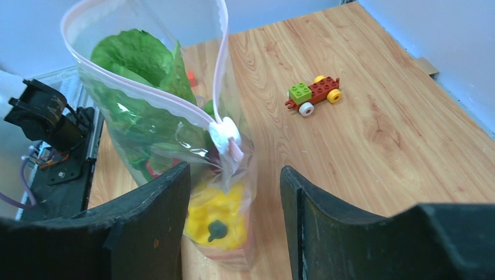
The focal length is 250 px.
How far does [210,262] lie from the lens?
1.215ft

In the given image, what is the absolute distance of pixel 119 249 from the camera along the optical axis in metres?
0.067

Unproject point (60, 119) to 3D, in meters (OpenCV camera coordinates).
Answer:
(-0.366, -0.037, 0.492)

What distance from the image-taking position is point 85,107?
62.1cm

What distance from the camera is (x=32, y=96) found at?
0.437 metres

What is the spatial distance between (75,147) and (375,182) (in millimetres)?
590

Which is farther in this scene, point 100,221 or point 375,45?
point 375,45

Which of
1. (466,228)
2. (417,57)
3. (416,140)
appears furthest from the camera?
(417,57)

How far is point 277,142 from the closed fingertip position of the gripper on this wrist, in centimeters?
33.0

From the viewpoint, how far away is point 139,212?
0.079 meters

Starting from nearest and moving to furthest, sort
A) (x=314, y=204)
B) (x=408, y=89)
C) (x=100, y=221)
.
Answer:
(x=100, y=221) < (x=314, y=204) < (x=408, y=89)

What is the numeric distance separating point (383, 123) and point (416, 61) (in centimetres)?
19.0

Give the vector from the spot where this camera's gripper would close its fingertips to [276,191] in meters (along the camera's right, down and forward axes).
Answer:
(0.059, 0.070, 0.269)

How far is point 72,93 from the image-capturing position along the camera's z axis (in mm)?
665

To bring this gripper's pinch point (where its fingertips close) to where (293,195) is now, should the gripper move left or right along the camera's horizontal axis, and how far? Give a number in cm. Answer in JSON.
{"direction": "right", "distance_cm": 2.6}

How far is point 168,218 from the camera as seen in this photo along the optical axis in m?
0.105

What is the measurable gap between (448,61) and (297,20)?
37.1cm

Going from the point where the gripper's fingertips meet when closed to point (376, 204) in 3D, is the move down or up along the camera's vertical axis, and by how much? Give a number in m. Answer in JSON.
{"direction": "down", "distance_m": 0.083}

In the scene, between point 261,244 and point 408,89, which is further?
point 408,89

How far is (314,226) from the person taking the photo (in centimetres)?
7.4

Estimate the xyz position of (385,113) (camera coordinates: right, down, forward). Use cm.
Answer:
(26.6, -4.8, 47.0)

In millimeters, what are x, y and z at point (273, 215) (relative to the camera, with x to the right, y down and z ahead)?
(45, 122, 396)

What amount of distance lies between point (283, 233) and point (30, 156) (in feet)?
1.875

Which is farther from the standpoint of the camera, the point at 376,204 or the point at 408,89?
the point at 408,89

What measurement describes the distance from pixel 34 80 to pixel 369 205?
1.991 ft

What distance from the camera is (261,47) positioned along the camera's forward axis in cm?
64.7

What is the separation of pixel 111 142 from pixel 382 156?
0.538 metres
